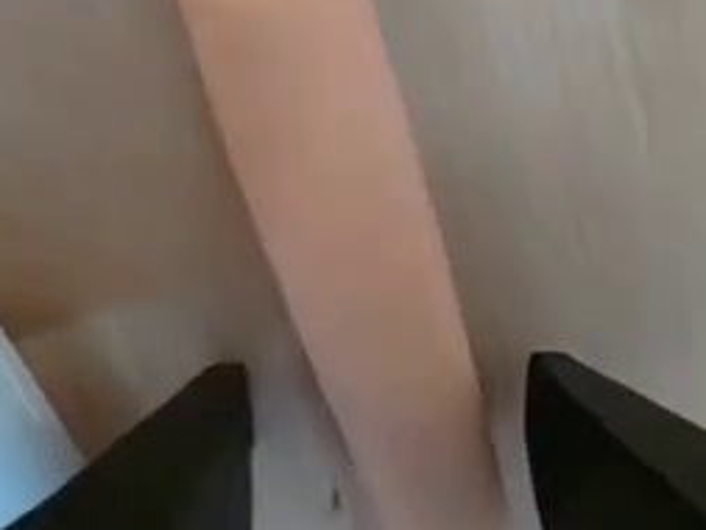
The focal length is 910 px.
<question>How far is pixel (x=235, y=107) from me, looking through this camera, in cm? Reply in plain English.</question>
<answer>Pixel (x=235, y=107) is at a depth of 10 cm.</answer>
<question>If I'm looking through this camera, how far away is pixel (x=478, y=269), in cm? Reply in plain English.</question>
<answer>The depth of pixel (x=478, y=269) is 11 cm.</answer>
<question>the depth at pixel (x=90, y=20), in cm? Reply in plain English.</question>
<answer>From the lens, pixel (x=90, y=20) is about 10 cm away.</answer>
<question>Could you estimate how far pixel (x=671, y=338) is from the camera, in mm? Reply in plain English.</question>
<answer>From the viewpoint of this photo, pixel (x=671, y=338) is 118 mm away.</answer>
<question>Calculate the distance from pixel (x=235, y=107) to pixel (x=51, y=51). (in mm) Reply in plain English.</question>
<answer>The direct distance between pixel (x=235, y=107) and pixel (x=51, y=51) works out to 21 mm.</answer>
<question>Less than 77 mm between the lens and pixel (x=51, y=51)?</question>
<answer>No</answer>
